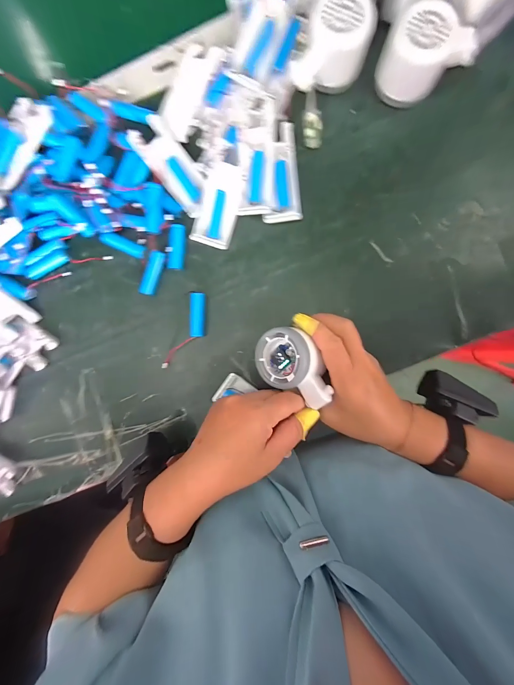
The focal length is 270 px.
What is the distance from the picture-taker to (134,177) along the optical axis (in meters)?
0.313

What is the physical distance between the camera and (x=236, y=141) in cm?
29.4

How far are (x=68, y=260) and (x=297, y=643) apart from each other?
416 millimetres

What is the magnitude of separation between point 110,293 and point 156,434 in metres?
0.178

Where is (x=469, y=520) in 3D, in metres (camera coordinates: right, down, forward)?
(0.167, 0.140, 0.212)

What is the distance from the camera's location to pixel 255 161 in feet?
0.946

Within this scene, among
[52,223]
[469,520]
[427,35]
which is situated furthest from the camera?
[52,223]

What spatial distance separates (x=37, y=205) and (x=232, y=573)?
422 millimetres

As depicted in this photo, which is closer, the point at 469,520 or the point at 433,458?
the point at 469,520

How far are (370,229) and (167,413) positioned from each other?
0.321 metres

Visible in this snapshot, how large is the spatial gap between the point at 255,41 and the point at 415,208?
24.4cm

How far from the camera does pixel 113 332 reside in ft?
1.067

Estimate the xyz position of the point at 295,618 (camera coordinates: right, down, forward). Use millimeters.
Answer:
(25, 182, 177)

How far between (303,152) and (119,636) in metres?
0.484

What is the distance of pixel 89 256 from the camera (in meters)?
0.329

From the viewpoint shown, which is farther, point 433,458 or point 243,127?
point 243,127

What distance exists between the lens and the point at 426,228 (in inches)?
11.85

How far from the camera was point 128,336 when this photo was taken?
1.069ft

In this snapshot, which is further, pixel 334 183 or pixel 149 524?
pixel 334 183

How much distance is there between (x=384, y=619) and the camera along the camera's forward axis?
0.547 ft

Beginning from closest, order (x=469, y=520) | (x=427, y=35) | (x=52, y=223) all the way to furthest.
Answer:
(x=469, y=520), (x=427, y=35), (x=52, y=223)

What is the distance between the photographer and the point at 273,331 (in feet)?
0.863

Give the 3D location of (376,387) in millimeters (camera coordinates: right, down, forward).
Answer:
(111, 42, 250)
